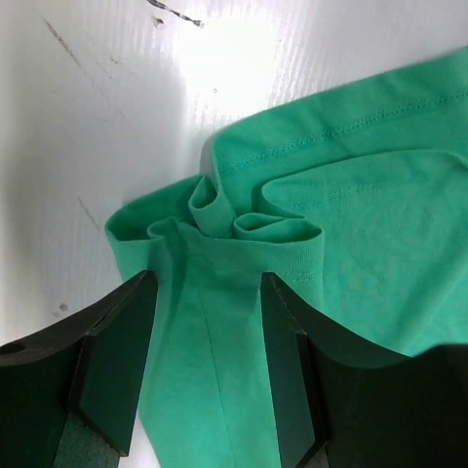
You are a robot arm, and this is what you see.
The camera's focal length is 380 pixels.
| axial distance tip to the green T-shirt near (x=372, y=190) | 49 millimetres |
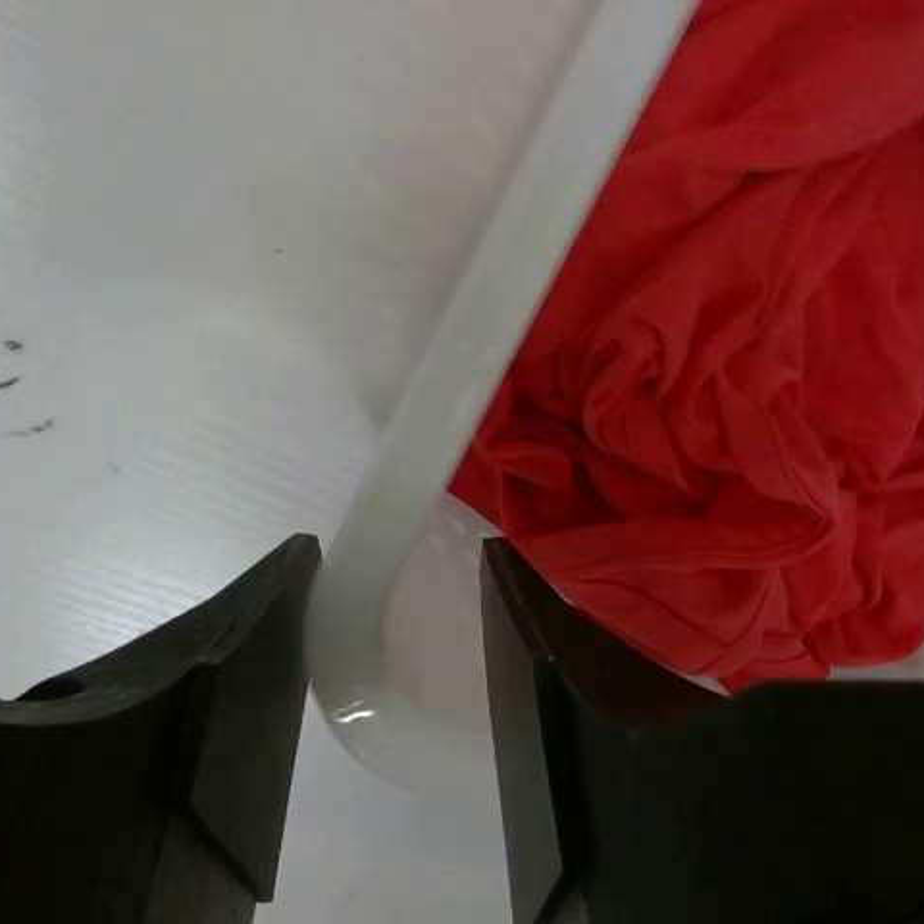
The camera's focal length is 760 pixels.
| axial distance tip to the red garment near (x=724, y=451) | 31 millimetres |
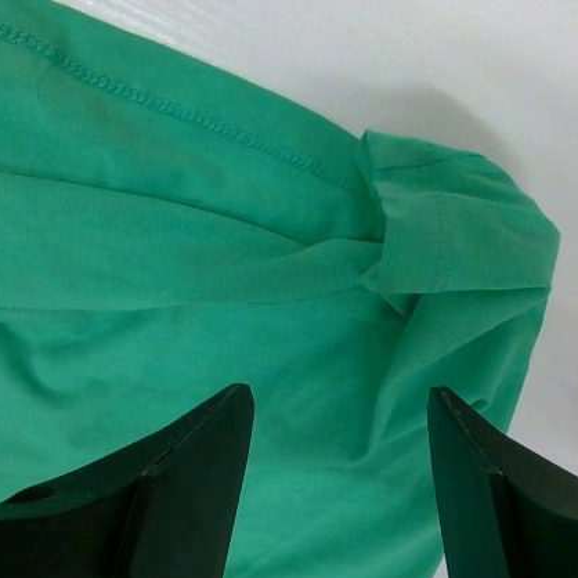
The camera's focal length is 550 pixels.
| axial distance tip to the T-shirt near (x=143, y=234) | 57 millimetres |
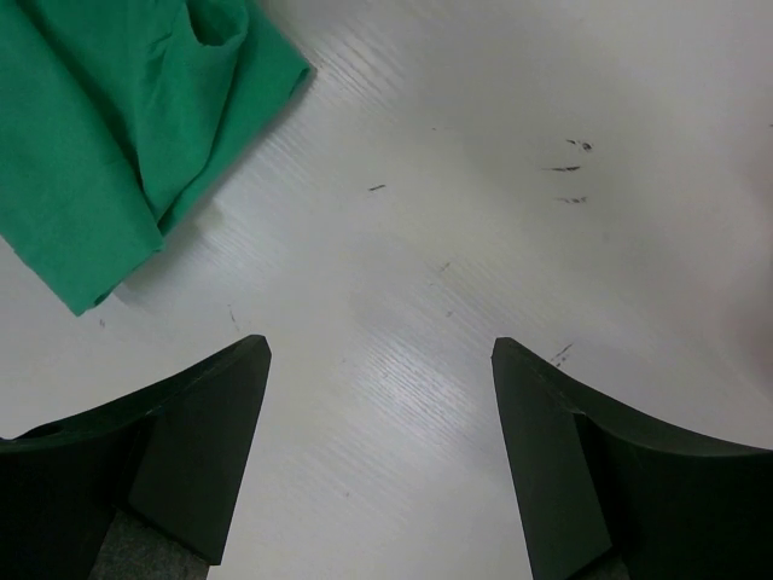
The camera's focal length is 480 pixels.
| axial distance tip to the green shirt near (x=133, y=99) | 107 millimetres |
